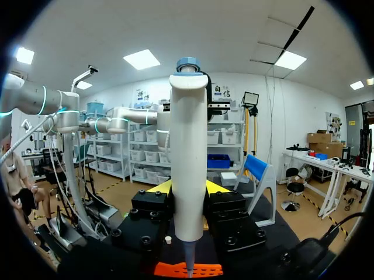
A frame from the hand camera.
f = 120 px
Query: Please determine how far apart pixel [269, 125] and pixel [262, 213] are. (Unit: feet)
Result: 8.5
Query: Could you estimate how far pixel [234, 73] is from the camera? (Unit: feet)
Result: 8.4
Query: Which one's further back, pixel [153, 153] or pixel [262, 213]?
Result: pixel [153, 153]
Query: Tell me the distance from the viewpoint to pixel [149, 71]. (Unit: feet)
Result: 8.5
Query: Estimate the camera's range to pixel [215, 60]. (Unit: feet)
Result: 7.1
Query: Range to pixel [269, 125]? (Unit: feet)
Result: 7.9
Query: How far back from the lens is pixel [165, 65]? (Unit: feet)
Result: 7.8
